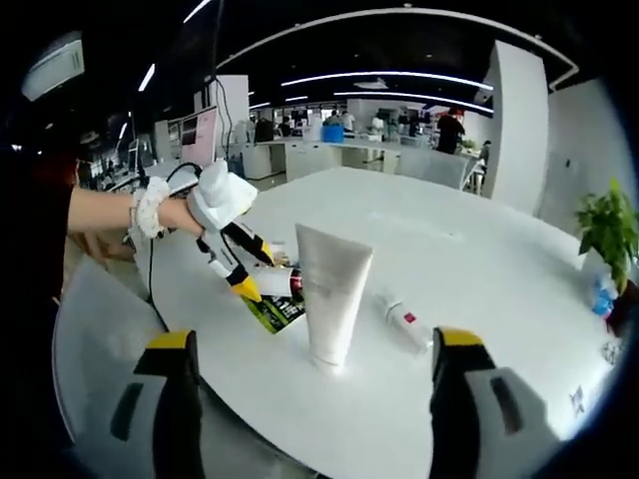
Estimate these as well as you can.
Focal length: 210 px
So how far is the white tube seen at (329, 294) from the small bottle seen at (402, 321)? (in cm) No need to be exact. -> 16
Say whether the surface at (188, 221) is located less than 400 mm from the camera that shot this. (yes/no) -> yes
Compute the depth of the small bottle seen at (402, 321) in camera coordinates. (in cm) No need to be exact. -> 25
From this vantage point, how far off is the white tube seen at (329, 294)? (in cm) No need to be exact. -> 15
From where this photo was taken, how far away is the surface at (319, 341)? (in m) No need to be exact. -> 0.19
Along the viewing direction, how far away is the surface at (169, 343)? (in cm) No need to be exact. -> 7
